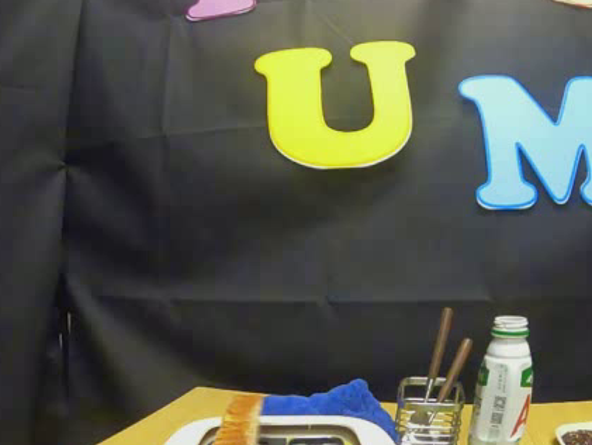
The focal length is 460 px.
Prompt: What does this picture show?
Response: It shows a wooden table holding a bottle, a blue cloth and a wire holder with utensils, in front of a black backdrop decorated with colourful letters.

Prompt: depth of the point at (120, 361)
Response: about 89.4 cm

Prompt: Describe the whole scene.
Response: A black sheet hangs behind a light wooden table, with large colourful letters fixed to it. On the table are a white-rimmed container, a blue cloth, a metal wire holder with brown-handled utensils and an open bottle. Part of a small dish with dark contents shows at the right edge.

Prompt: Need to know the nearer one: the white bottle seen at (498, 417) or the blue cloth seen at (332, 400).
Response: the white bottle

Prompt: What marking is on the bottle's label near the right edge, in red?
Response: A large red letter A

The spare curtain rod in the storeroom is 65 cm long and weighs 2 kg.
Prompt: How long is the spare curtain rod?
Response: 65 cm

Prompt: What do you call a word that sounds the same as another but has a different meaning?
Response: It is called a homophone.

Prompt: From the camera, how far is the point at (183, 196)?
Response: about 90.0 cm

